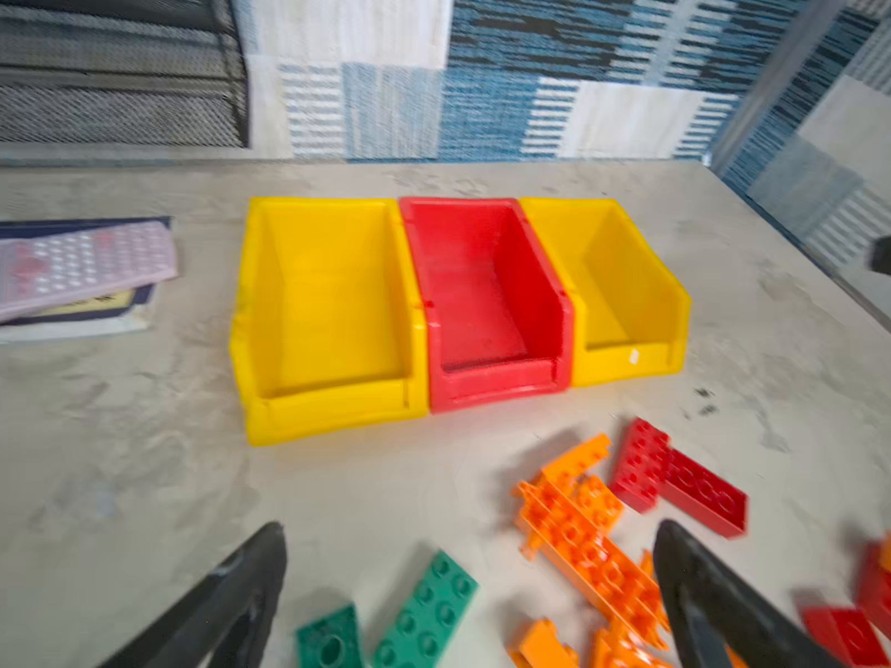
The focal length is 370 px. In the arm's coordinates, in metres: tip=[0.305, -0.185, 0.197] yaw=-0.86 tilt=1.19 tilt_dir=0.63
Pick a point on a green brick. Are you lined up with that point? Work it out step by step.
Green brick: pixel (412, 646)
Going straight down, the gripper lands at: (411, 612)
Offset right in the picture ≈ 0.002 m
Offset up in the picture ≈ -0.013 m
Picture right, in the arm's axes = (cos(yaw), sin(yaw)) = (cos(-0.86), sin(-0.86)) = (0.652, -0.758)
Picture up, in the arm's axes = (-sin(yaw), cos(yaw)) = (0.758, 0.652)
Move = offset right × picture right + offset up × picture up = 0.002 × (0.652, -0.758) + (-0.013) × (0.758, 0.652) = (-0.009, -0.010) m
Goal = tip + move = (0.305, -0.185) + (-0.009, -0.010) = (0.296, -0.195) m
Length of the move = √((-0.009)² + (-0.010)²) = 0.013 m
Lined up (within 0.02 m)? 0.013 < 0.02, so yes
